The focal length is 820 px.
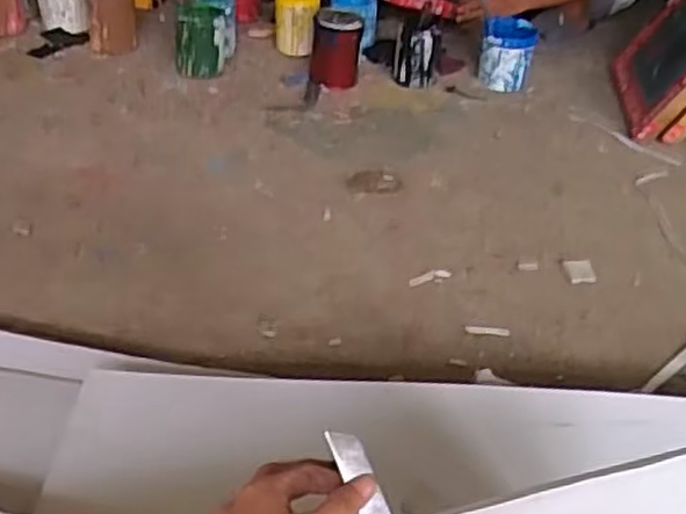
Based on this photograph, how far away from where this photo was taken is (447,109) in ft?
5.570

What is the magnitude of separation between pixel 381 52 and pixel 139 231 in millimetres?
834

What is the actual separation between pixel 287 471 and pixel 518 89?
1.436m

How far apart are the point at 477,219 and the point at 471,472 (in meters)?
0.621

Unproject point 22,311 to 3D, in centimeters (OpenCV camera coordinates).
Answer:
(-43.7, 7.4, 112.8)

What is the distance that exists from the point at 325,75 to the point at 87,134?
51.6 cm

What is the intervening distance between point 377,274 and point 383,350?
16.2 centimetres

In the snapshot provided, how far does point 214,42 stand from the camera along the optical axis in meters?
1.711

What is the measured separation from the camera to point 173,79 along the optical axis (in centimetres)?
172.3

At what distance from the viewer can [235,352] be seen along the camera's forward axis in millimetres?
1104

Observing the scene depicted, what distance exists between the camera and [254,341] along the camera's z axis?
111.7cm

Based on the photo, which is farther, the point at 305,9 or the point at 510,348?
the point at 305,9

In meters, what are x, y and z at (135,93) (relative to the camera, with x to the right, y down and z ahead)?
(-0.419, -0.330, 1.662)

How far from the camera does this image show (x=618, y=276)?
125.3 cm

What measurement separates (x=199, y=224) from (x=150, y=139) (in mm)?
295

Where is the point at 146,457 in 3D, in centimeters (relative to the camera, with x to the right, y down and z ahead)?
(-19.7, 20.2, 83.0)

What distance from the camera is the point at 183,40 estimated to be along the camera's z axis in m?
1.701

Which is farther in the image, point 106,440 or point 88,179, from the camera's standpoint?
point 88,179

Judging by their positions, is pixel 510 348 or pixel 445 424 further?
pixel 510 348

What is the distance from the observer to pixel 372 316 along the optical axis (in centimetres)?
117.6

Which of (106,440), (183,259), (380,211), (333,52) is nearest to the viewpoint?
(106,440)

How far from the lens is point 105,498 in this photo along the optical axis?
791mm

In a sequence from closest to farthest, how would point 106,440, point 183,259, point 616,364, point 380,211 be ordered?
point 106,440 < point 616,364 < point 183,259 < point 380,211
